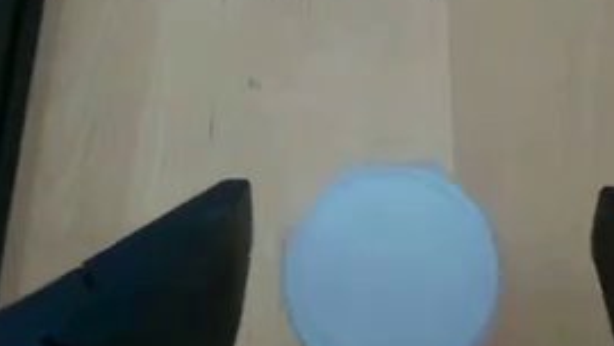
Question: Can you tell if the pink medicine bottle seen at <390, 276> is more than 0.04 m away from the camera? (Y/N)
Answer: Y

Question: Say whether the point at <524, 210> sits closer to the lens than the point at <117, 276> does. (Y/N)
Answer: N

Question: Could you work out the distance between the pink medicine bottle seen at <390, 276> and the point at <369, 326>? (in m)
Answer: 0.006 m

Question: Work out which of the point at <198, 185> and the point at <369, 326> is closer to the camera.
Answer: The point at <369, 326>

